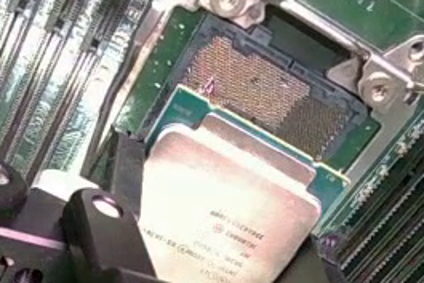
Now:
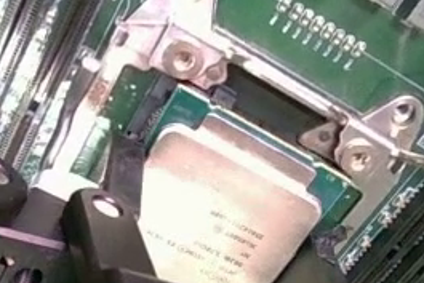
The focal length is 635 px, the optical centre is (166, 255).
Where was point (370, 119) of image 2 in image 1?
[389, 55]
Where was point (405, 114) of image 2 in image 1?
[420, 52]
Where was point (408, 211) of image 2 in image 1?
[422, 141]
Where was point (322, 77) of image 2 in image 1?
[347, 17]
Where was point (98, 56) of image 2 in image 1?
out of view
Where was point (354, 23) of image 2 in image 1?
out of view
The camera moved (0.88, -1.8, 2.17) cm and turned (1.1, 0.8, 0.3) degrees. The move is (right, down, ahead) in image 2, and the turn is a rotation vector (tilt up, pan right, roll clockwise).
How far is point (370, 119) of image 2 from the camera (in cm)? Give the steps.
In image 1: (389, 55)
Lens distortion: small
With the camera's turn undone = (389, 55) rotated by (-1.1, -0.8, -0.3) degrees = (377, 68)
Shift in y = 68 − 119 = -51 px
Pixels from centre = 68 − 255 = -187 px
Depth = (focal length × move down − pixels from centre × move ahead) / shift = (635 × (-1.8) − (-187) × 2.17) / (-51) = (-1143 − (-405.79)) / (-51) = -737.21 / (-51) = 14.5 cm
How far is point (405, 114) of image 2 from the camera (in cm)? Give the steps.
In image 1: (420, 52)
Lens distortion: small
With the camera's turn undone = (420, 52) rotated by (-1.1, -0.8, -0.3) degrees = (407, 65)
Shift in y = 65 − 114 = -49 px
Pixels from centre = 65 − 255 = -190 px
Depth = (focal length × move down − pixels from centre × move ahead) / shift = (635 × (-1.8) − (-190) × 2.17) / (-49) = (-1143 − (-412.3)) / (-49) = -730.7 / (-49) = 14.9 cm
